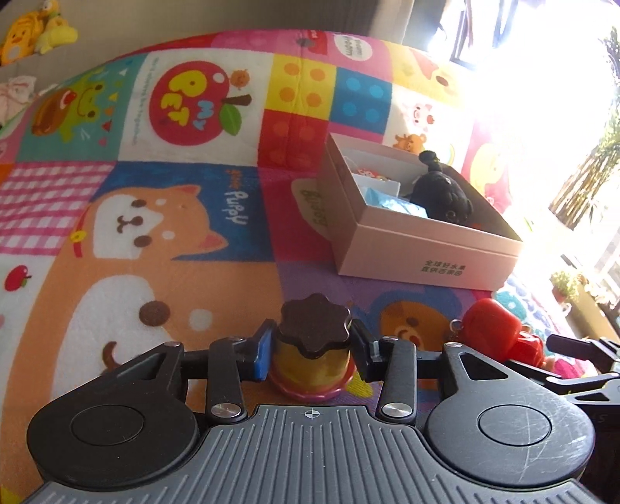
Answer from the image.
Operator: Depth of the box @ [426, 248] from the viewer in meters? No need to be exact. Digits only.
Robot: 0.23
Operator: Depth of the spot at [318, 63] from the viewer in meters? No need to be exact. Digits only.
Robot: 0.37
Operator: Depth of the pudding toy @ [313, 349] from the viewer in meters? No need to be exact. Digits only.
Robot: 0.12
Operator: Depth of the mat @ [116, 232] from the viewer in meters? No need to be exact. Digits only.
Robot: 0.22
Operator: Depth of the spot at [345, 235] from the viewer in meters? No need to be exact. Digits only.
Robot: 0.24
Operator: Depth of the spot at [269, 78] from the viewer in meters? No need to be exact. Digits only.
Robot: 0.36
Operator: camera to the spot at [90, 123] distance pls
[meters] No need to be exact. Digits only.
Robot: 0.29
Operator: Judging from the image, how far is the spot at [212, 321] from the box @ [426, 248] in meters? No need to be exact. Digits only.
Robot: 0.18
